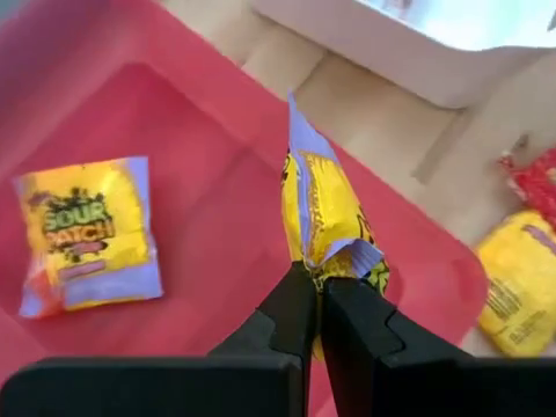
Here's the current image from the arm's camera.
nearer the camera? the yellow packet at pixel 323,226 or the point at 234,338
The point at 234,338
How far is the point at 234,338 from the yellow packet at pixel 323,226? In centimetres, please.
4.0 cm
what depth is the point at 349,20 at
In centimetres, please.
21.7 cm
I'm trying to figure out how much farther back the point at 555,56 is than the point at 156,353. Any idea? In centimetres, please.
5.1 cm
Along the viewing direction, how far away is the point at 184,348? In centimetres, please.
21.4 cm
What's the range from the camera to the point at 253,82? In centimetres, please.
25.0 cm
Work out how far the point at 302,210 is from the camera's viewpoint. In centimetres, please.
9.9 cm
